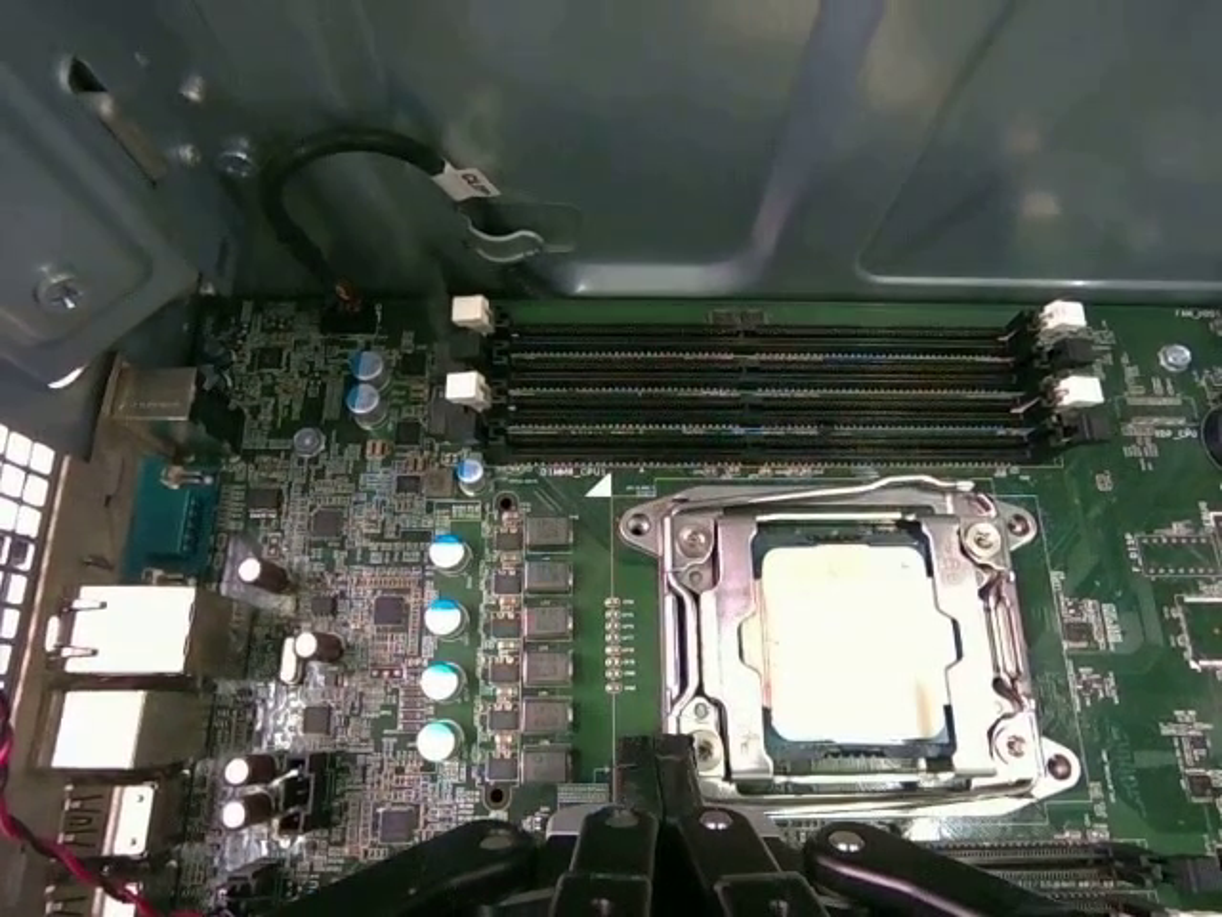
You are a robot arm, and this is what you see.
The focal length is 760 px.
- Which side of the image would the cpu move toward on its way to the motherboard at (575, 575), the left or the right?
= left
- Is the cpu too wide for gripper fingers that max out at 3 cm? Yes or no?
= Yes
